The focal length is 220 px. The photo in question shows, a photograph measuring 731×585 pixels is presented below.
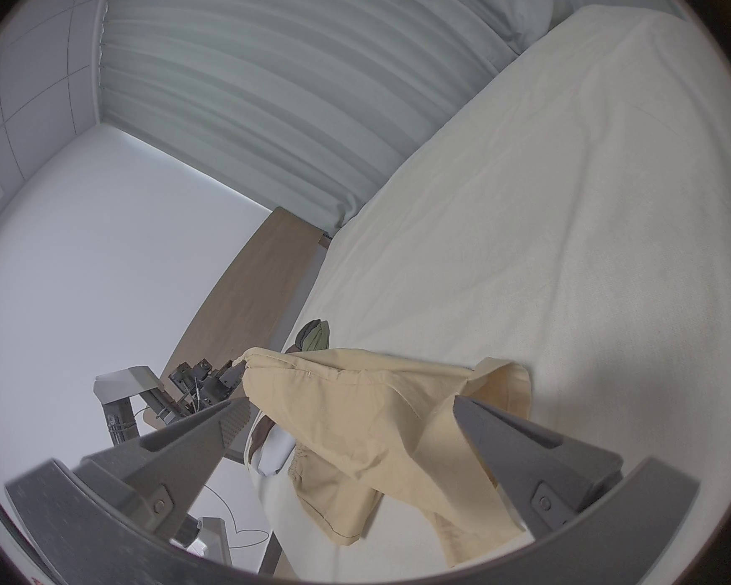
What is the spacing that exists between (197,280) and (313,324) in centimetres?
83.8

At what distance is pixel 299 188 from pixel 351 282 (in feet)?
3.027

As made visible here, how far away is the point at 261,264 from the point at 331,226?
1.761 feet

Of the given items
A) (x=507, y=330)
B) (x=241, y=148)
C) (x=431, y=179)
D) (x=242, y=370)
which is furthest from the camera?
(x=241, y=148)

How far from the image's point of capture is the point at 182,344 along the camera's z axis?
815mm

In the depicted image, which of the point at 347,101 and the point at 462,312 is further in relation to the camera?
the point at 347,101

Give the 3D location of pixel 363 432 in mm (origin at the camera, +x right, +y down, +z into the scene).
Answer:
(0, 137, 191)

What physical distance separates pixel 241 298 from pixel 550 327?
122.6cm

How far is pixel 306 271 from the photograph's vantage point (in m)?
1.349

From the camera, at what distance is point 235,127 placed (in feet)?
3.168

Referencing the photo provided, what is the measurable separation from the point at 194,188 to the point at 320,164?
0.937 m

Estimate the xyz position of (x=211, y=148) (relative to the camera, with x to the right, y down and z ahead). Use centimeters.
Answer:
(-99.6, -95.0, 105.1)

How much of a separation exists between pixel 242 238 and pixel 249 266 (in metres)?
0.257

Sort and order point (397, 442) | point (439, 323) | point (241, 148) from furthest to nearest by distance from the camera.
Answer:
point (241, 148) > point (439, 323) > point (397, 442)

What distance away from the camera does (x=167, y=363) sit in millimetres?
753

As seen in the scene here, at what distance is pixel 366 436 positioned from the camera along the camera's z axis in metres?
0.185

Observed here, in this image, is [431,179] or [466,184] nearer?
[466,184]

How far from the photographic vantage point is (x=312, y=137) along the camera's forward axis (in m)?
1.022

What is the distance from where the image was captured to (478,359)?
0.698 ft

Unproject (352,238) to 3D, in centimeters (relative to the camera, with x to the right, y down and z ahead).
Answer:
(-6.2, -26.5, 104.2)

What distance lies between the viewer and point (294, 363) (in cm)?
30.6

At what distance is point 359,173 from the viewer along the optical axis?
116.8cm

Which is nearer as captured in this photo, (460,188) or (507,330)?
(507,330)
